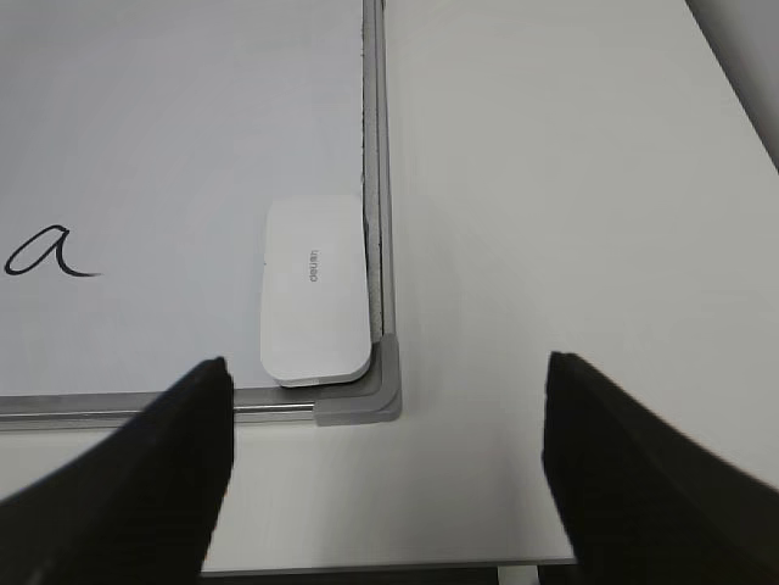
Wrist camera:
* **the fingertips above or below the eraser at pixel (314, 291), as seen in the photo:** below
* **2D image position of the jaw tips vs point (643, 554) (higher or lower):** higher
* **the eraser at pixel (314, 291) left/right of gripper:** left
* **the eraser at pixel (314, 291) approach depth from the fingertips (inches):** 7
